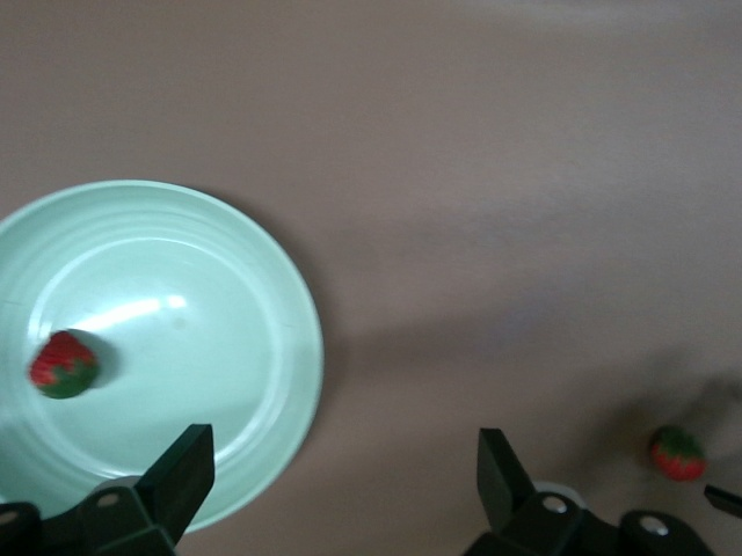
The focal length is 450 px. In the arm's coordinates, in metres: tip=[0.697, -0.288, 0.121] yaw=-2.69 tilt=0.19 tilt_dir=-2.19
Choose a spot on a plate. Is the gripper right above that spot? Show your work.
Plate: pixel (194, 312)
Going straight down, the gripper lands at: (326, 382)
Gap right in the image: about -0.078 m
Gap up in the image: about 0.047 m
Image right, in the arm's axes = (cos(yaw), sin(yaw)) = (cos(-2.69), sin(-2.69)) = (-0.900, -0.436)
Image up, in the arm's axes = (-sin(yaw), cos(yaw)) = (0.436, -0.900)
Move = gap right * image right + gap up * image up = -0.078 * (-0.900, -0.436) + 0.047 * (0.436, -0.900) = (0.091, -0.008) m
Goal = tip + move = (0.697, -0.288) + (0.091, -0.008) = (0.788, -0.296) m
Distance to move = sqrt(0.091^2 + (-0.008)^2) = 0.091 m
Lined up (within 0.02 m)? 0.091 >= 0.02, so no
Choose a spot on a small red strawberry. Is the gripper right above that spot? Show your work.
Small red strawberry: pixel (676, 452)
Going straight down, the gripper lands at: (326, 382)
Gap right in the image: about 0.239 m
Gap up in the image: about -0.059 m
Image right, in the arm's axes = (cos(yaw), sin(yaw)) = (cos(-2.69), sin(-2.69)) = (-0.900, -0.436)
Image up, in the arm's axes = (-sin(yaw), cos(yaw)) = (0.436, -0.900)
Move = gap right * image right + gap up * image up = 0.239 * (-0.900, -0.436) + (-0.059) * (0.436, -0.900) = (-0.241, -0.051) m
Goal = tip + move = (0.697, -0.288) + (-0.241, -0.051) = (0.456, -0.339) m
Distance to move = sqrt((-0.241)^2 + (-0.051)^2) = 0.246 m
Lined up (within 0.02 m)? 0.246 >= 0.02, so no
